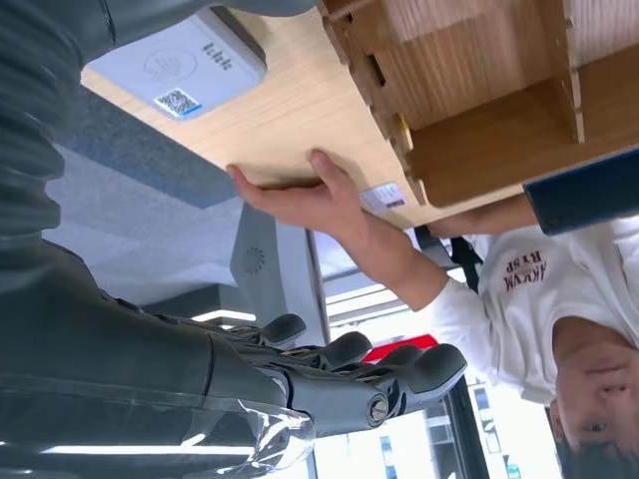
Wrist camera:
farther from camera: the point at (x=324, y=137) than the point at (x=118, y=60)?
Answer: Yes.
How far is the white card reader seen at (x=177, y=66) from me, looking through this camera in m?
Answer: Roughly 0.286 m.
Guess how far the point at (x=429, y=131) is from the lens. I need it in m.
Answer: Roughly 0.294 m.
Estimate the distance from the camera to the point at (x=456, y=321). I need it in m.
Answer: Roughly 0.831 m.
How far away from the viewer does the point at (x=497, y=321) sit in m?
Answer: Roughly 0.837 m.
Looking at this photo, what's the depth of the point at (x=501, y=145) in m?
Answer: Roughly 0.268 m.
Is the point at (x=546, y=261) more distant from the camera than 2 m?
Answer: No.
